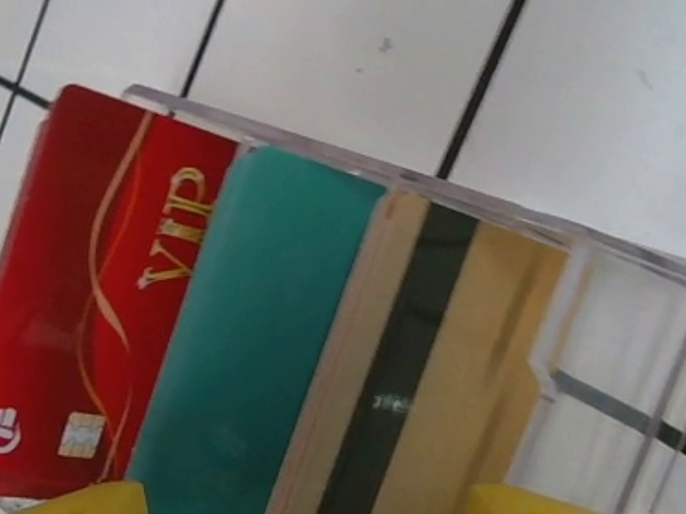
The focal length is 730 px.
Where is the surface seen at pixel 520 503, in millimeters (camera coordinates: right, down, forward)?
(20, 28, 85)

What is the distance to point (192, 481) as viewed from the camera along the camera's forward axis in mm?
145

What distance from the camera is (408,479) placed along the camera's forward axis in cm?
14.3

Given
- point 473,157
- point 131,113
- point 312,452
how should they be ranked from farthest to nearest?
point 473,157
point 131,113
point 312,452

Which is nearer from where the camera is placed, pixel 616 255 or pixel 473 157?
pixel 616 255

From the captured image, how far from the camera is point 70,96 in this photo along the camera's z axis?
0.469 ft

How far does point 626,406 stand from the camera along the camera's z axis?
0.153 metres

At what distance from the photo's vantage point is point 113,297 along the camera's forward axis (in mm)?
158

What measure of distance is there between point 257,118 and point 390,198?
104 millimetres

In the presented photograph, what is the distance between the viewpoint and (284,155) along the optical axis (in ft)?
0.453

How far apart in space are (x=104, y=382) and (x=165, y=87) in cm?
11.8

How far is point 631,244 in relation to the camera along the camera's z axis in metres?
0.157

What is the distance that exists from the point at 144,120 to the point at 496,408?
0.095 meters

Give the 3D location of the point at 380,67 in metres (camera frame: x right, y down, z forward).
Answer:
(0.010, -0.051, 0.197)

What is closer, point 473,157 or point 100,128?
point 100,128

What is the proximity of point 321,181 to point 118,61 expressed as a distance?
0.501 feet

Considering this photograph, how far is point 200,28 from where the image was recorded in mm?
237

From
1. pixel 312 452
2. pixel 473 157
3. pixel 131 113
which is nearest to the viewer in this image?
pixel 312 452

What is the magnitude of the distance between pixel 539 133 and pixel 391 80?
44 mm

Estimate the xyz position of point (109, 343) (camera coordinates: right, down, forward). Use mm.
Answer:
(-52, 19, 160)

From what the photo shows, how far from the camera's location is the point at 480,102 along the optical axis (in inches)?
7.09

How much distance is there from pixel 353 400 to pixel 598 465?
0.193ft

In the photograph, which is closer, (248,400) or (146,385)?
(248,400)
